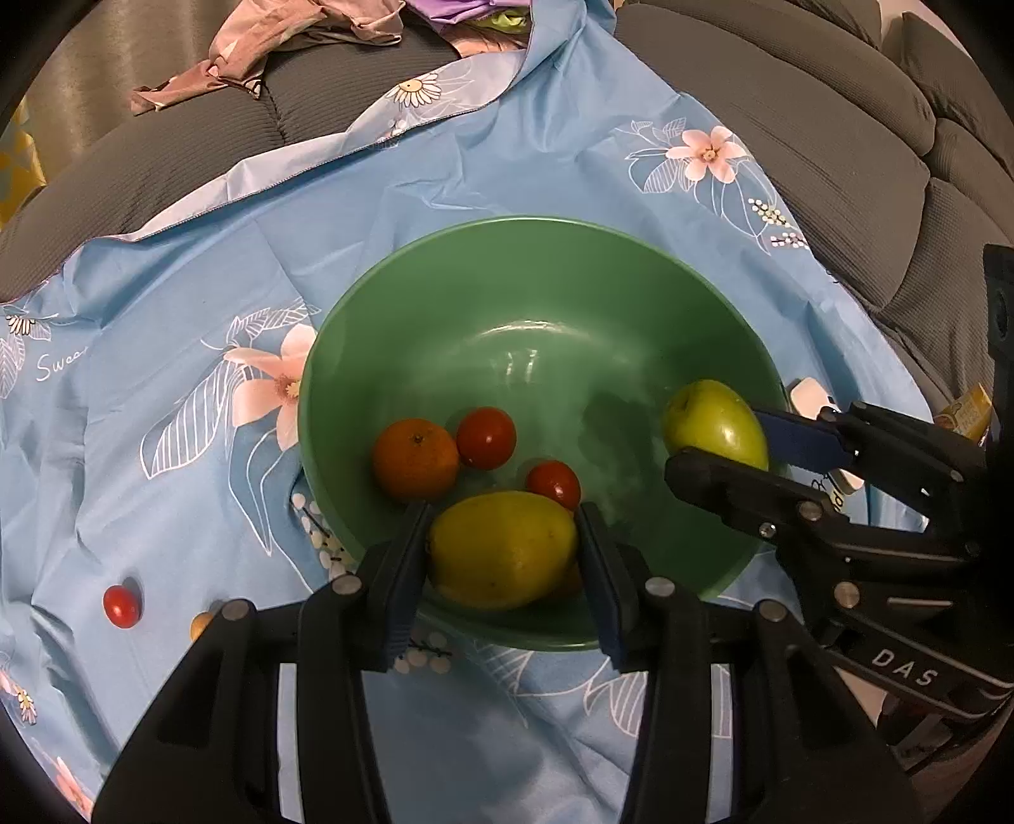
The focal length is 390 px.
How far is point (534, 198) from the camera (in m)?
0.360
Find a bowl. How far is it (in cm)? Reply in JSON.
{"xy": [571, 327], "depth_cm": 23.6}
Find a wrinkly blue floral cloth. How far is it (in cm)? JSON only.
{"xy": [498, 733], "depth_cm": 11.0}
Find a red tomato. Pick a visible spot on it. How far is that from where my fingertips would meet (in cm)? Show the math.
Where the fingertips would meet: at (508, 515), depth ≈ 13.1 cm
Red tomato: at (487, 436), depth ≈ 18.4 cm
Forward = object depth − fingertip depth = 18.4 − 13.1 = 5.3 cm
Right of the fingertips ≈ -1.0 cm
Down from the fingertips ≈ -2.4 cm
Total distance = √(forward² + right² + down²) = √(5.3² + (-1.0)² + (-2.4)²) = 5.9 cm
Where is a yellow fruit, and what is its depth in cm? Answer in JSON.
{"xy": [501, 550], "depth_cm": 9.2}
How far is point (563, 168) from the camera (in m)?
0.418
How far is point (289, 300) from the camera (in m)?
0.243
